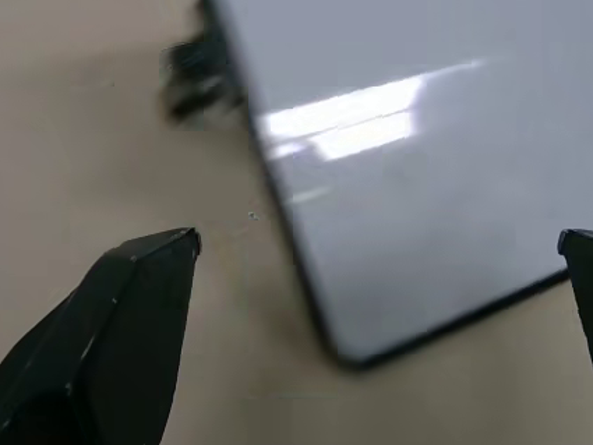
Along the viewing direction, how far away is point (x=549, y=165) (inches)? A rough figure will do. about 7in
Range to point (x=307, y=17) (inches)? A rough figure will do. about 7in
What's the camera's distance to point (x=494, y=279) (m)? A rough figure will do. about 0.18m
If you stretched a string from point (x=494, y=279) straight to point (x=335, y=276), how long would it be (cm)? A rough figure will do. about 5cm
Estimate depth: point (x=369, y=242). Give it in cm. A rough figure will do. about 17cm
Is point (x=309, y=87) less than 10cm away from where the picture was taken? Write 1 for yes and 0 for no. 0
